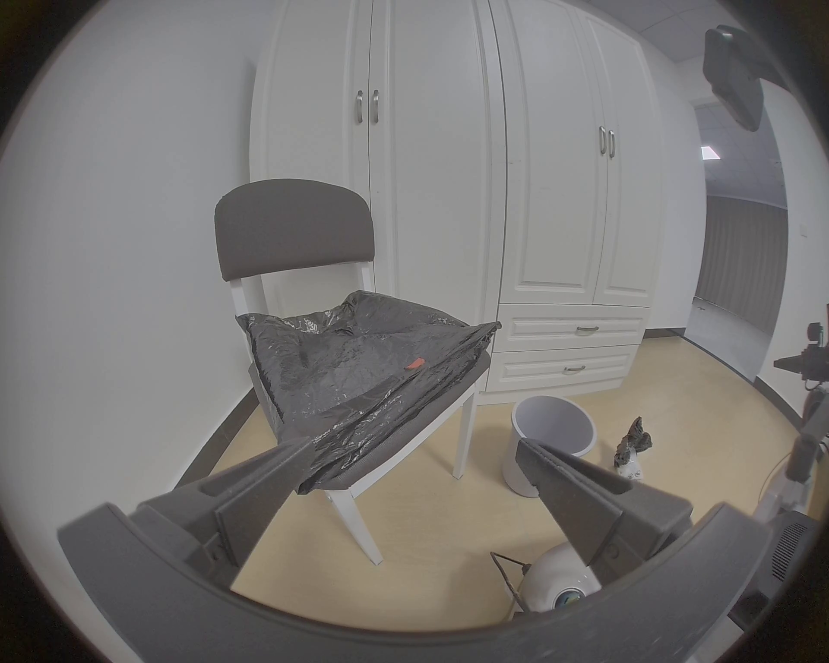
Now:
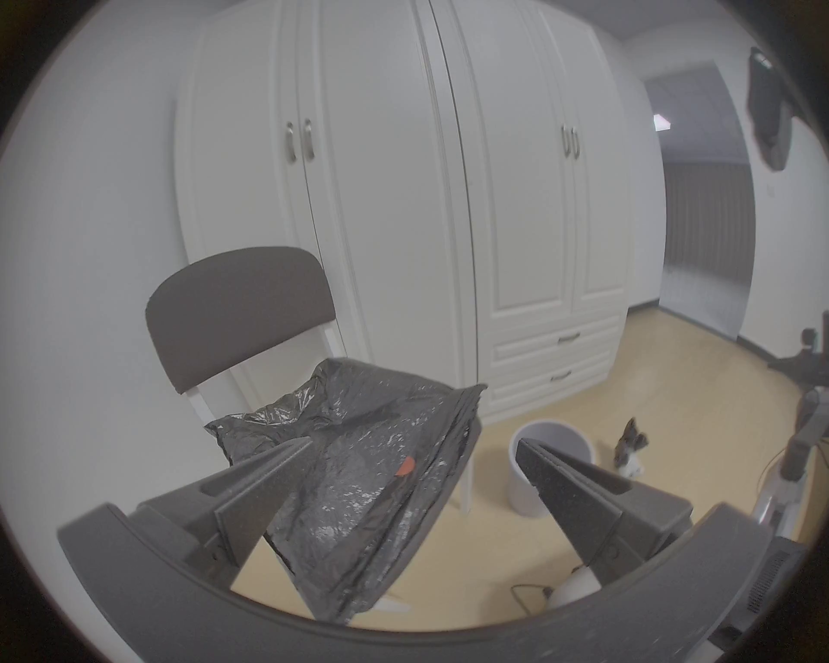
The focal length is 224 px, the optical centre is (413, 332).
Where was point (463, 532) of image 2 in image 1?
[452, 494]
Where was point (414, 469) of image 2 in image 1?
[422, 367]
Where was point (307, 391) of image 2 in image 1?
[336, 313]
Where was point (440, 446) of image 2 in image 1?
[450, 357]
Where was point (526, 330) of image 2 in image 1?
[547, 310]
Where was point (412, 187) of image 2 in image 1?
[459, 158]
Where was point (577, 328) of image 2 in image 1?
[596, 322]
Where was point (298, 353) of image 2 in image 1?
[332, 289]
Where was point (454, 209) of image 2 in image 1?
[493, 184]
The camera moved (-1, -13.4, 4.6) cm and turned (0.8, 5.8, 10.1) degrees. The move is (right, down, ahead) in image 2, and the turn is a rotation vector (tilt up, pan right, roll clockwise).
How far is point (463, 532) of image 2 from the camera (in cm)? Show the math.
In image 1: (452, 494)
Lens distortion: too large to triangulate
Depth by eye ≈ 50.9 cm
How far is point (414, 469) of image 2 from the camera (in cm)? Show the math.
In image 1: (422, 367)
Lens distortion: too large to triangulate
Depth by eye ≈ 27.4 cm
